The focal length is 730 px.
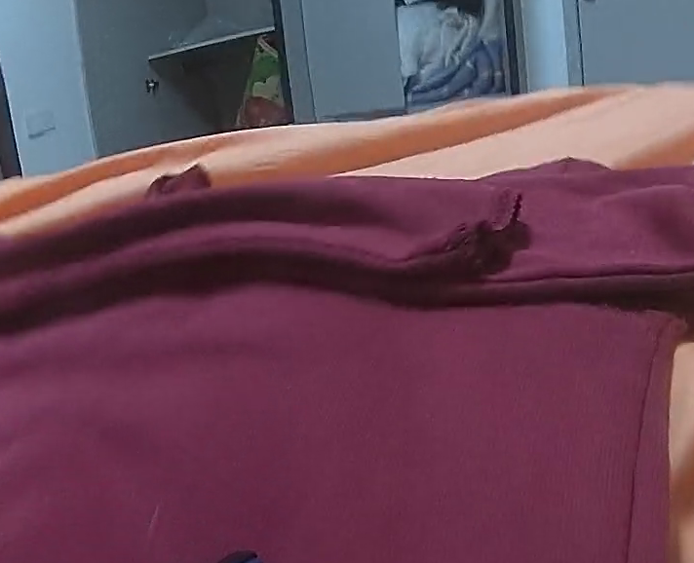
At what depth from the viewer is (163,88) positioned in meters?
3.461

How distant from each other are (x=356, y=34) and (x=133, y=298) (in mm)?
2841

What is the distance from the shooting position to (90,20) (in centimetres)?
296.1

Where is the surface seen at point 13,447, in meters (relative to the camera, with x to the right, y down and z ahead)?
(-0.100, 0.044, 0.194)

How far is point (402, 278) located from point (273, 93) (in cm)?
302.6

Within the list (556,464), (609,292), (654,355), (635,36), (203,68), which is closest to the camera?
(556,464)

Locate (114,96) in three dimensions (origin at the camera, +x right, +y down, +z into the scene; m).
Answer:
(-1.080, -0.852, 3.142)

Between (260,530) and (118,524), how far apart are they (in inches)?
1.45

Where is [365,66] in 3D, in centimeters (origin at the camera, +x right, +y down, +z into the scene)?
(4.7, -89.8, 296.5)

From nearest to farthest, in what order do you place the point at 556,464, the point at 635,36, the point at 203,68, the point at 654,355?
the point at 556,464 → the point at 654,355 → the point at 635,36 → the point at 203,68

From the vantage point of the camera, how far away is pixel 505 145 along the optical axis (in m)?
0.582

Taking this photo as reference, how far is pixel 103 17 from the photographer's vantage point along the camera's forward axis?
3.041 metres

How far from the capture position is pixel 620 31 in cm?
261.5

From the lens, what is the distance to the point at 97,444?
18.7 cm

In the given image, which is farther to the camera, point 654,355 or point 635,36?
point 635,36

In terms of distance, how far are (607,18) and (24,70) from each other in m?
2.291

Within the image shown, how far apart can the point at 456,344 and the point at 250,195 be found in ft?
0.518

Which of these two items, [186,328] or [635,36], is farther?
[635,36]

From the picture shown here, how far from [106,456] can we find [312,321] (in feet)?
0.278

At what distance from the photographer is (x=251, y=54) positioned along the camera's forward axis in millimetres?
3595

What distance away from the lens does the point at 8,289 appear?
334 millimetres

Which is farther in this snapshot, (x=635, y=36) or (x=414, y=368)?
(x=635, y=36)

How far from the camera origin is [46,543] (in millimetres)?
157
